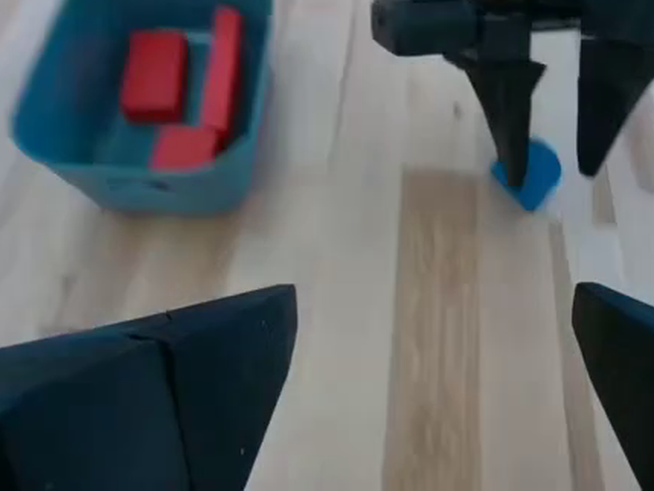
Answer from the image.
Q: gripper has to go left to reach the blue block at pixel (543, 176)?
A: no
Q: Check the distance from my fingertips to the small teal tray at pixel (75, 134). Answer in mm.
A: 245
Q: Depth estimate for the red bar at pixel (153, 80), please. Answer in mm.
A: 291
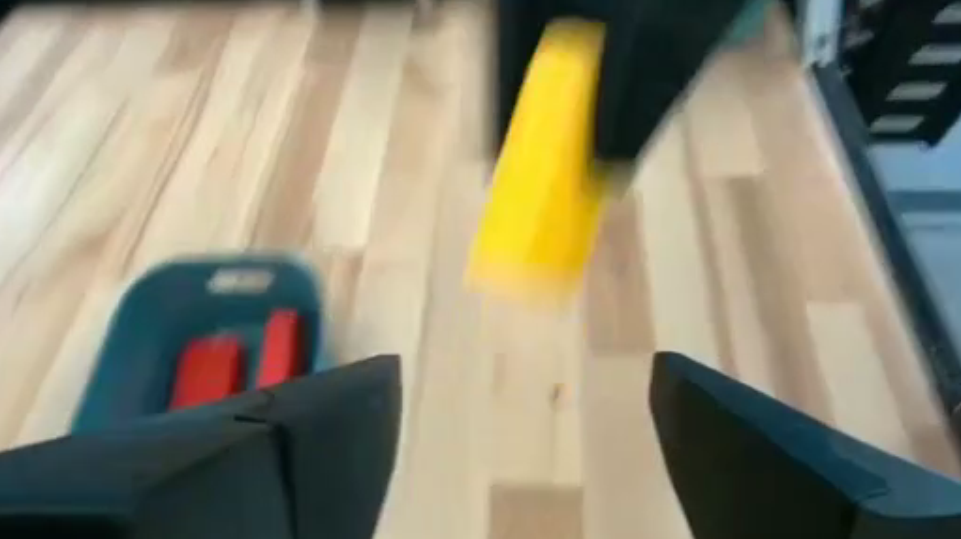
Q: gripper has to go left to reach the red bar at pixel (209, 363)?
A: yes
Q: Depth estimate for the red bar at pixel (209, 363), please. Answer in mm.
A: 335
